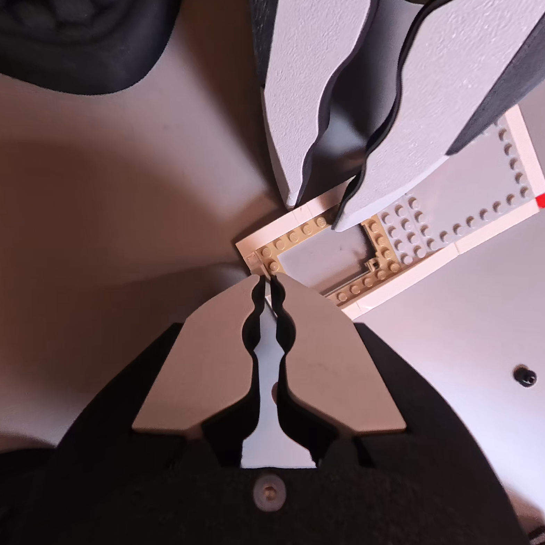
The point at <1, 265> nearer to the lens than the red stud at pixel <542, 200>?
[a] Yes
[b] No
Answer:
[a]
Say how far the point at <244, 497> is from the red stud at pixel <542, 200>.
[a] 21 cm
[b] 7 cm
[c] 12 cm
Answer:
[a]
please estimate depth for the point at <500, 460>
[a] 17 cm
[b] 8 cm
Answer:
[a]
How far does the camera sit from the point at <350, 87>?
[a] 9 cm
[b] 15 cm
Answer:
[b]
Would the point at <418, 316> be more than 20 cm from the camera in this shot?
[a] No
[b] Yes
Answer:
[a]
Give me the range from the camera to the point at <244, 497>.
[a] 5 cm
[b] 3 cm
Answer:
[a]
